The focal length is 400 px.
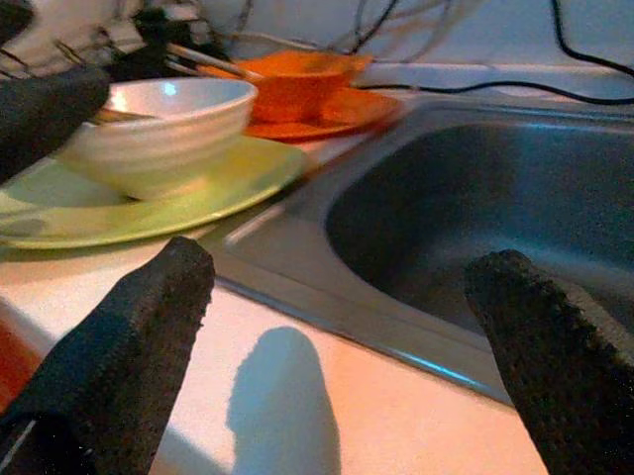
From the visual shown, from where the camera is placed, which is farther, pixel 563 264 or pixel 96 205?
pixel 563 264

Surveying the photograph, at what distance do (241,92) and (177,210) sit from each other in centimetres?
11.8

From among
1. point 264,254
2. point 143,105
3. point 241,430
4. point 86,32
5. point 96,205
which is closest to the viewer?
point 241,430

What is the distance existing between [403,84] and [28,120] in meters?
0.49

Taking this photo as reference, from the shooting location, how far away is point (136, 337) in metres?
0.06

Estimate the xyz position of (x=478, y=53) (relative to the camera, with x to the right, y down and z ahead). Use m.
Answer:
(0.206, -0.226, 0.500)

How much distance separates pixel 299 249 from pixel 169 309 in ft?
0.48

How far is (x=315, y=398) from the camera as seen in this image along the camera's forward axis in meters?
0.14

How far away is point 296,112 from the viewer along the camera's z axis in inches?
17.03

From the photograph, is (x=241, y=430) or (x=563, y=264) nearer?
(x=241, y=430)

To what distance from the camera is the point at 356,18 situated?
1.802 feet

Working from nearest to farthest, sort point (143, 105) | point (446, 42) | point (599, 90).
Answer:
point (143, 105)
point (599, 90)
point (446, 42)

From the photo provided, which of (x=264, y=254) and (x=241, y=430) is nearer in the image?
(x=241, y=430)

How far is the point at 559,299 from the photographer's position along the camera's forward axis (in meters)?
0.07

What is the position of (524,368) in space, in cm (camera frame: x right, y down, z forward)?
(4.1, 2.7, 7.8)

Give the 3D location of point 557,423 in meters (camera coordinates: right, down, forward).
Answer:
(0.043, 0.034, 0.070)

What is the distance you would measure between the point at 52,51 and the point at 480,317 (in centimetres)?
84.3

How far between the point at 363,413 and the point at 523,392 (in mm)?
63

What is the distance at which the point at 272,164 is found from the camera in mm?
306

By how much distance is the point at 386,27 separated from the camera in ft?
1.75

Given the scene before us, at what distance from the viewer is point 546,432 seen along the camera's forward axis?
7.3cm

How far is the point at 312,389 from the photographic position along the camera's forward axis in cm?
13.9

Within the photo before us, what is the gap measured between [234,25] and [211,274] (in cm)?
70.6
